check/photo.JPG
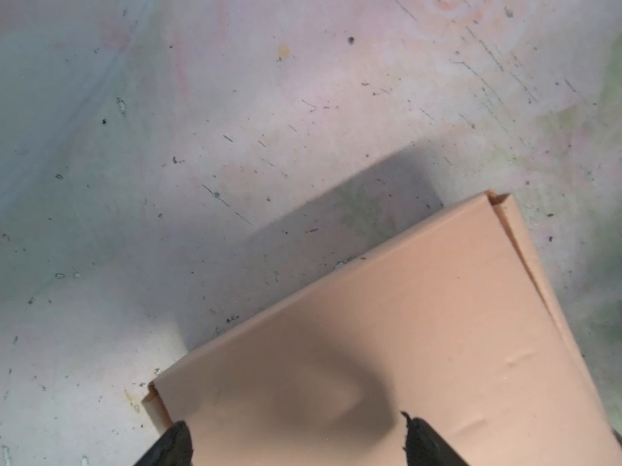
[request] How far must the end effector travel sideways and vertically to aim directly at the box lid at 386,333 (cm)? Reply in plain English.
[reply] The in-plane displacement between the gripper axis and the box lid at 386,333 amounts to 3 centimetres to the right and 2 centimetres up.
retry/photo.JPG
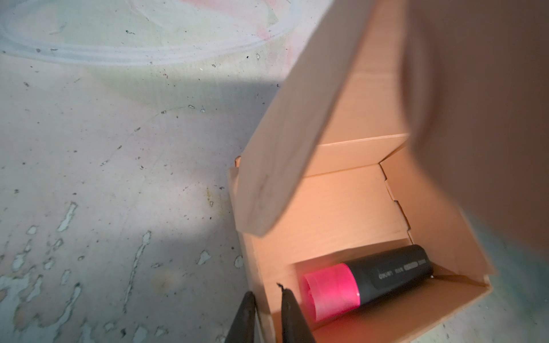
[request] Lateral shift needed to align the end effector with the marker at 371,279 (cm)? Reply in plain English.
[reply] In the left-right direction, the marker at 371,279 is displaced from the claw by 7 centimetres to the right.
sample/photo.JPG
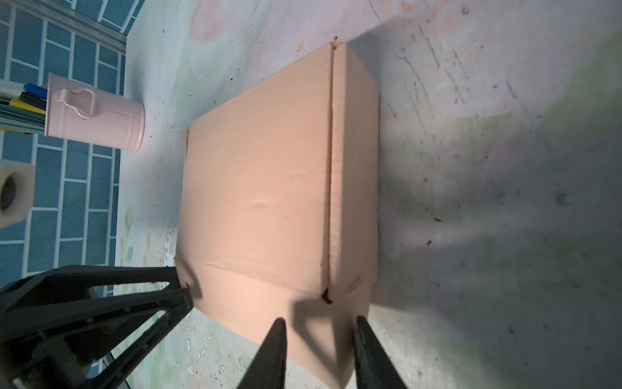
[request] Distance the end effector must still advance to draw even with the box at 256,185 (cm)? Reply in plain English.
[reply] Counting only the direction the gripper points, the box at 256,185 is ahead of the jaw tips by 4 centimetres.
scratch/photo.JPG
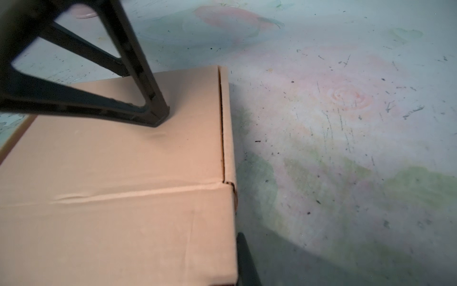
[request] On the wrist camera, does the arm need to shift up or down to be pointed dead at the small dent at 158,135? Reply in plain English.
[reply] For pointing at the small dent at 158,135, the required shift in the wrist image is up.
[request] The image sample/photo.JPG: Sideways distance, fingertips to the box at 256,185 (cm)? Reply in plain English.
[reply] Measured sideways from the fingers, the position of the box at 256,185 is 3 centimetres to the left.
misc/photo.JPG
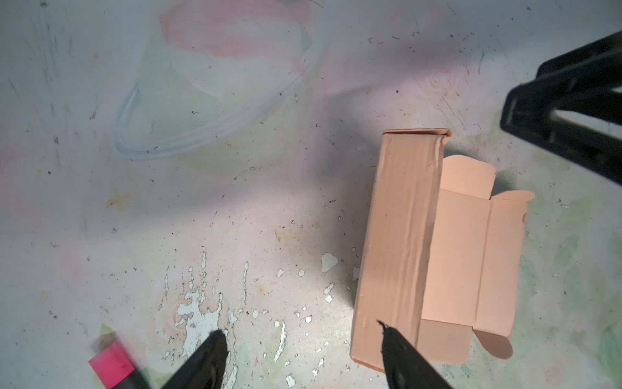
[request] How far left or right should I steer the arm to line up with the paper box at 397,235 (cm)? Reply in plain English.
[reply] The lateral offset of the paper box at 397,235 from the gripper fingertips is 6 centimetres to the right.
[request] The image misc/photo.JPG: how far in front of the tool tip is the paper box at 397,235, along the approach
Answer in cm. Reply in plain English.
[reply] The along-axis distance from the fingertips to the paper box at 397,235 works out to 6 centimetres.
